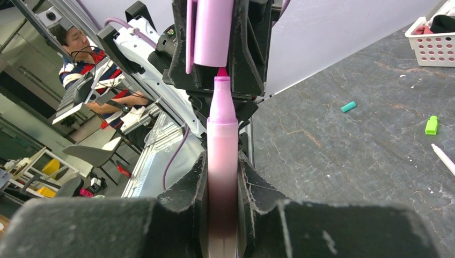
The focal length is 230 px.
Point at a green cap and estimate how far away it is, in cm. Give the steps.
Pixel: (431, 125)
Edges: (431, 115), (431, 135)
Size in pixels = 135 - 115 = 20 px
True size ≈ 3.5 cm
Depth = focal length · true size / size in pixels = 230 · 3.5 / 20 = 40.2 cm
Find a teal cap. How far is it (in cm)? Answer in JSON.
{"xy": [349, 106], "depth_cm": 52.7}
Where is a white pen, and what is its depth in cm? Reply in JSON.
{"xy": [444, 159], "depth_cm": 34.6}
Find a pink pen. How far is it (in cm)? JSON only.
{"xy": [221, 137], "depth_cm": 10.1}
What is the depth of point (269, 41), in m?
0.181
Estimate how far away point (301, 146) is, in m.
0.541
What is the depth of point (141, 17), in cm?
37.3
